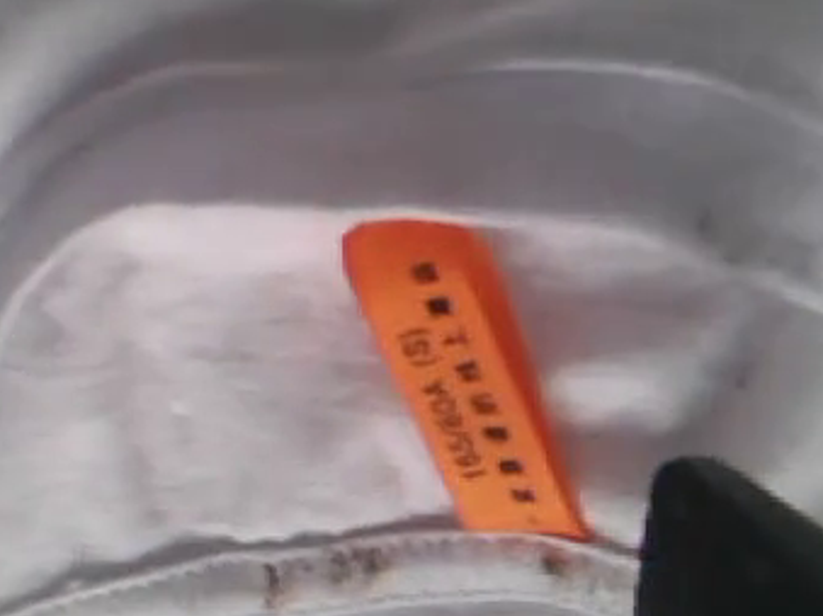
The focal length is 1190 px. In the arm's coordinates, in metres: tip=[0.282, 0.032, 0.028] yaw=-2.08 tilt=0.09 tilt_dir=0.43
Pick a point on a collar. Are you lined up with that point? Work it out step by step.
Collar: pixel (197, 88)
Where the gripper would land: (270, 377)
Offset right in the picture ≈ -0.010 m
Offset up in the picture ≈ 0.038 m
Picture right, in the arm's axes = (cos(yaw), sin(yaw)) = (cos(-2.08), sin(-2.08)) = (-0.487, -0.873)
Picture up, in the arm's axes = (-sin(yaw), cos(yaw)) = (0.873, -0.487)
Move = offset right * picture right + offset up * picture up = -0.010 * (-0.487, -0.873) + 0.038 * (0.873, -0.487) = (0.038, -0.010) m
Target = tip + move = (0.282, 0.032) + (0.038, -0.010) = (0.320, 0.022) m
Length of the move = sqrt(0.038^2 + (-0.010)^2) = 0.039 m
Lined up (within 0.02 m)? 0.039 >= 0.02, so no
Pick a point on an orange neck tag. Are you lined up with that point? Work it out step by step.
Orange neck tag: pixel (460, 372)
Where the gripper would land: (270, 377)
Offset right in the picture ≈ 0.023 m
Offset up in the picture ≈ 0.005 m
Picture right, in the arm's axes = (cos(yaw), sin(yaw)) = (cos(-2.08), sin(-2.08)) = (-0.487, -0.873)
Picture up, in the arm's axes = (-sin(yaw), cos(yaw)) = (0.873, -0.487)
Move = offset right * picture right + offset up * picture up = 0.023 * (-0.487, -0.873) + 0.005 * (0.873, -0.487) = (-0.007, -0.023) m
Target = tip + move = (0.282, 0.032) + (-0.007, -0.023) = (0.275, 0.009) m
Length of the move = sqrt((-0.007)^2 + (-0.023)^2) = 0.024 m
Lined up (within 0.02 m)? 0.024 >= 0.02, so no
